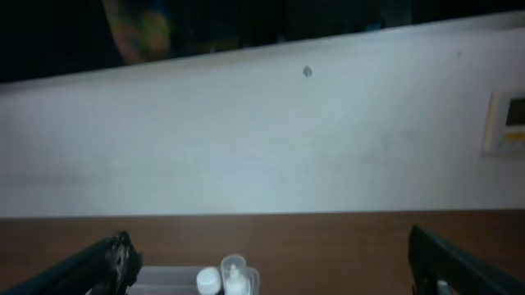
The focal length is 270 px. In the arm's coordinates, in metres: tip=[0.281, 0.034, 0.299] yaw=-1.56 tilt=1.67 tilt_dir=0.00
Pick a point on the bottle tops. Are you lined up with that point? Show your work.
Bottle tops: at (230, 281)
Where the gripper would land if lowered vertically: below the image
Offset right in the image: about -0.061 m
Offset up in the image: about 0.176 m
Image right, in the arm's axes = (cos(yaw), sin(yaw)) = (cos(-1.56), sin(-1.56)) = (0.011, -1.000)
Image up, in the arm's axes = (-sin(yaw), cos(yaw)) = (1.000, 0.011)
Move = offset right * image right + offset up * image up = -0.061 * (0.011, -1.000) + 0.176 * (1.000, 0.011) = (0.175, 0.063) m
New position = tip + move = (0.281, 0.034) + (0.175, 0.063) = (0.456, 0.097) m
Length of the move = sqrt(0.175^2 + 0.063^2) = 0.186 m
Lined up (within 0.02 m)? 0.186 >= 0.02, so no
